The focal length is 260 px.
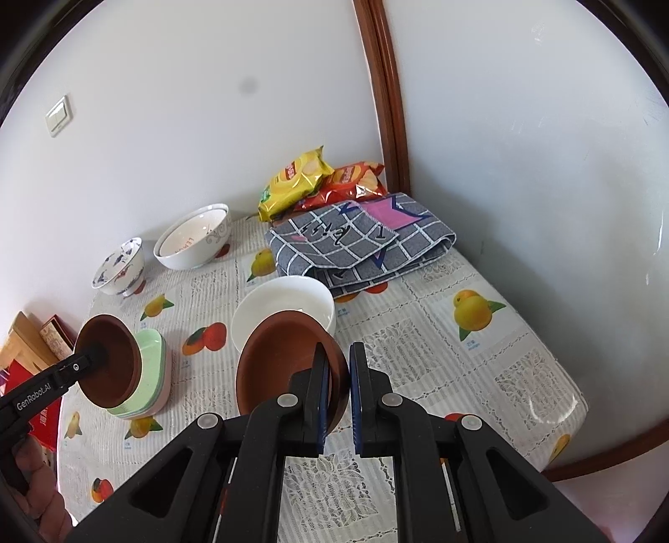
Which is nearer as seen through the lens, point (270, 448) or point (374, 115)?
point (270, 448)

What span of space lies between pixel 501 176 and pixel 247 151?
0.551m

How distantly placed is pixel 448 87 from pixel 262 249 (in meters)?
0.483

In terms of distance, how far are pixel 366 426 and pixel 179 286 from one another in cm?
49.6

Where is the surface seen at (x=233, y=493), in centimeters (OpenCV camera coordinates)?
(-2.3, 4.5, 3.9)

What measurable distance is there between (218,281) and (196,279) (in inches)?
2.14

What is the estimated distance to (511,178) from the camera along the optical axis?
0.333 metres

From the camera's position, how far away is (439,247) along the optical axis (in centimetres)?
35.8

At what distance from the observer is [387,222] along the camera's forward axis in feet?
1.345

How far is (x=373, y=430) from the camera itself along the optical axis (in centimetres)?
6.7

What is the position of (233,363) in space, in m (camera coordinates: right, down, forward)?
(-0.142, 0.104, 0.312)

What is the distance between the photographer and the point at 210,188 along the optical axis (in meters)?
0.555

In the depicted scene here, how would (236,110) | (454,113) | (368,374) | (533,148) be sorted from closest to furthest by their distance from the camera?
(368,374) < (533,148) < (454,113) < (236,110)

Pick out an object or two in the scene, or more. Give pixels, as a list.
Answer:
- white bowl (282,305)

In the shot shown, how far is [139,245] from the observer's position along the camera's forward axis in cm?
50.7

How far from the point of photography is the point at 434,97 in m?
0.405

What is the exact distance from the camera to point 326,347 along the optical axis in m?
0.108

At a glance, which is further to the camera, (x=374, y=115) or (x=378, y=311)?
(x=374, y=115)
